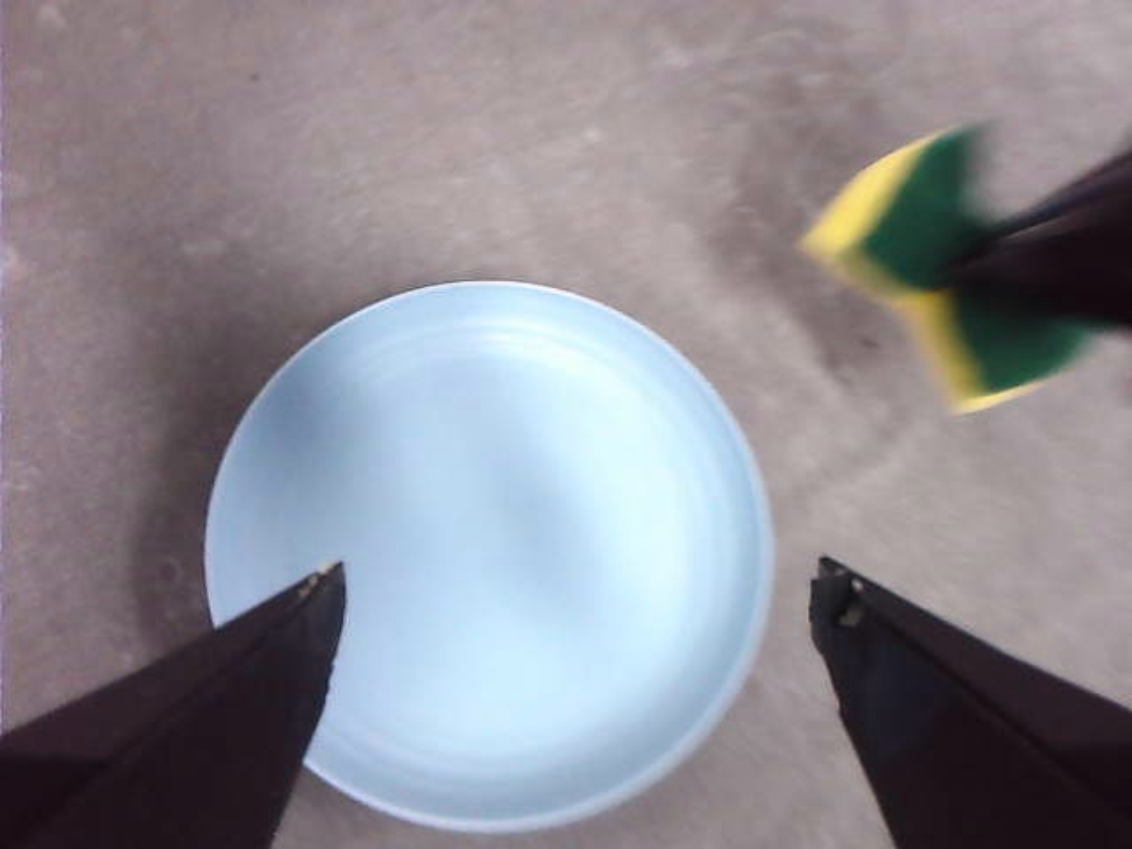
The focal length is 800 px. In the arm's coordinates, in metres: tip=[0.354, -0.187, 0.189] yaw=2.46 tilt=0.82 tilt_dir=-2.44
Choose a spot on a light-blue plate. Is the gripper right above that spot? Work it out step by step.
Light-blue plate: at (533, 487)
Spot straight below the gripper: (490, 708)
Error right in the picture ≈ 0.013 m
Error up in the picture ≈ 0.082 m
Picture right, in the arm's axes = (cos(yaw), sin(yaw)) = (cos(2.46), sin(2.46)) = (-0.777, 0.630)
Picture up, in the arm's axes = (-sin(yaw), cos(yaw)) = (-0.630, -0.777)
Move = error right * picture right + error up * picture up = 0.013 * (-0.777, 0.630) + 0.082 * (-0.630, -0.777) = (-0.062, -0.056) m
New position = tip + move = (0.354, -0.187) + (-0.062, -0.056) = (0.292, -0.243) m
Length of the move = sqrt((-0.062)^2 + (-0.056)^2) = 0.084 m
Lined up (within 0.02 m)? 0.084 >= 0.02, so no
